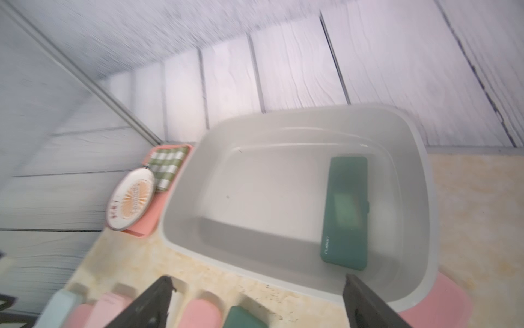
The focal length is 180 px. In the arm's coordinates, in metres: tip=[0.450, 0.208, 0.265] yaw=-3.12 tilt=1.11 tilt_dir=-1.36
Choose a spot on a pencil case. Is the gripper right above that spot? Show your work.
Pencil case: pixel (344, 213)
Where the gripper would land: (308, 297)
Gap right in the image ≈ 0.070 m
Gap up in the image ≈ 0.115 m
Image right, in the arm's axes = (cos(yaw), sin(yaw)) = (cos(-3.12), sin(-3.12)) = (-1.000, -0.022)
Image up, in the arm's axes = (-sin(yaw), cos(yaw)) = (0.022, -1.000)
Move = gap right × image right + gap up × image up = 0.070 × (-1.000, -0.022) + 0.115 × (0.022, -1.000) = (-0.067, -0.117) m
New position = tip + move = (0.450, 0.208) + (-0.067, -0.117) = (0.383, 0.091) m
Distance to move = √((-0.067)² + (-0.117)²) = 0.135 m
Lined up (within 0.02 m)? 0.135 ≥ 0.02, so no
